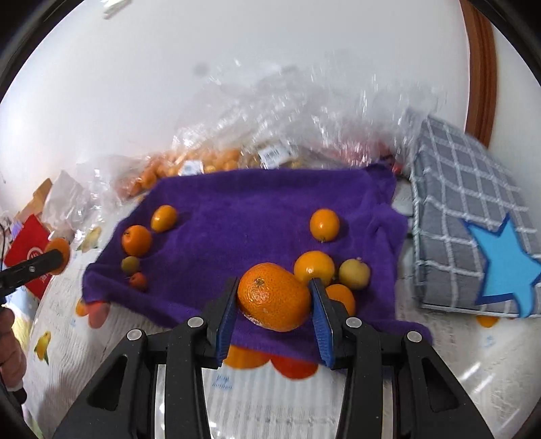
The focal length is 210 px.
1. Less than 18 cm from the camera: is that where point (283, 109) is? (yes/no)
No.
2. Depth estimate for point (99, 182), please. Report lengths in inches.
13 in.
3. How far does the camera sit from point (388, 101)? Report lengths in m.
0.20 m.
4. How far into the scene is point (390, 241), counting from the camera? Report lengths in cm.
17 cm.
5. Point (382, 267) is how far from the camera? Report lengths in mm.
151 mm.
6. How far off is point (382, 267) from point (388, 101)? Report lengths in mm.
206 mm.
